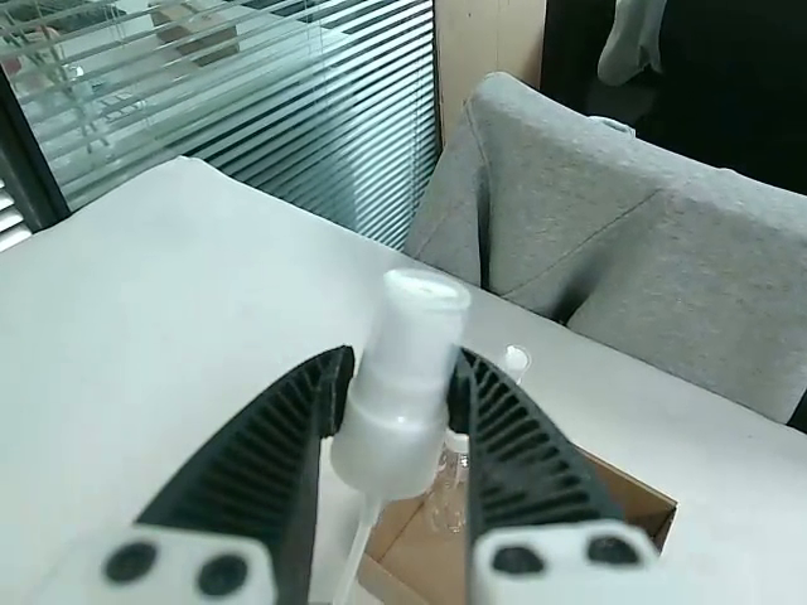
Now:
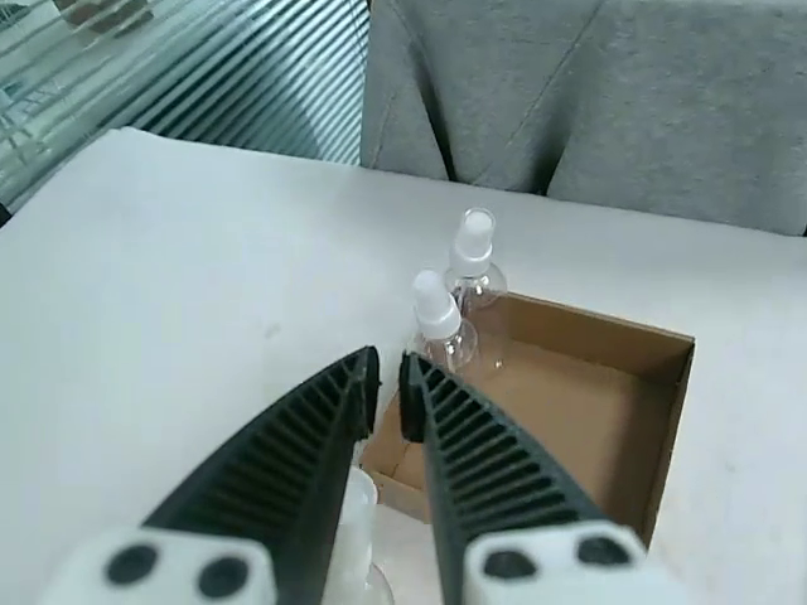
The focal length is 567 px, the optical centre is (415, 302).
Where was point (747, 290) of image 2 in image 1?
[727, 468]
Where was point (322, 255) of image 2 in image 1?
[349, 325]
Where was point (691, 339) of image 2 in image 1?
[674, 503]
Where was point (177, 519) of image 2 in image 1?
on the gripper
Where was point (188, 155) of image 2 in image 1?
[245, 199]
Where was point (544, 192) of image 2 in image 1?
[564, 322]
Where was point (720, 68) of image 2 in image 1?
[747, 273]
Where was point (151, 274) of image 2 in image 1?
[187, 300]
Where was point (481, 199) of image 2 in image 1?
[506, 313]
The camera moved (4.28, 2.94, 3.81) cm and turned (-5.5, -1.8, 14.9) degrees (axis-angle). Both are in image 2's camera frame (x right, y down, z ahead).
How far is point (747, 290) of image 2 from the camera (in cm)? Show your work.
In image 1: (727, 468)
Lens distortion: small
Corrected for the turn = (727, 468) rotated by (5.5, 1.8, -14.9) degrees = (771, 326)
Shift in y = 326 − 290 = 36 px
Pixels from centre = 326 − 302 = 24 px
Depth = (focal length × move down − pixels from centre × move ahead) ÷ shift = (567 × 2.94 − 24 × 3.81) ÷ 36 = (1666.98 − 91.44) ÷ 36 = 1575.54 ÷ 36 = 43.8 cm
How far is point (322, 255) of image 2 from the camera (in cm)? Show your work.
In image 1: (349, 325)
Lens distortion: small
Corrected for the turn = (349, 325) rotated by (5.5, 1.8, -14.9) degrees = (368, 285)
Shift in x = 368 − 322 = 46 px
Pixels from centre = 368 − 415 = -47 px
Depth = (focal length × move right − pixels from centre × move ahead) ÷ shift = (567 × 4.28 − (-47) × 3.81) ÷ 46 = (2426.76 − (-179.07)) ÷ 46 = 2605.83 ÷ 46 = 56.6 cm
